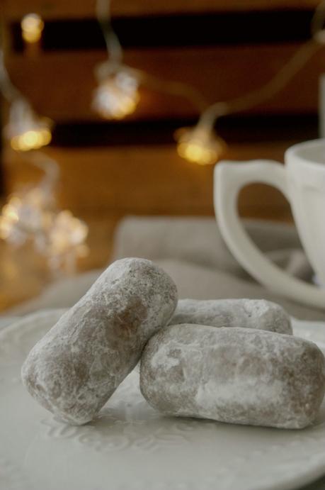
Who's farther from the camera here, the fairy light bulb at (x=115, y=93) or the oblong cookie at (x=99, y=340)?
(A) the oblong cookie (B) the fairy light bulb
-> (B)
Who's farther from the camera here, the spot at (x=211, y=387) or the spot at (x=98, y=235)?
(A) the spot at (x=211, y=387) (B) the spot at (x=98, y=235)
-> (B)
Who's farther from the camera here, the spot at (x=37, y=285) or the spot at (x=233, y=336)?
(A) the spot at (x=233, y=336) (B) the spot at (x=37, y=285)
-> (B)
